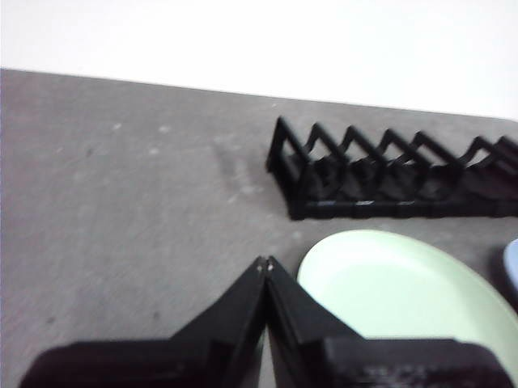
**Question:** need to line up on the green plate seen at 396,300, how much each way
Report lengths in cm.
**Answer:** right 12.3 centimeters; down 14.2 centimeters

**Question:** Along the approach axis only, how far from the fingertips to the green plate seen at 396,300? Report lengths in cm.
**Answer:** about 17.4 centimeters

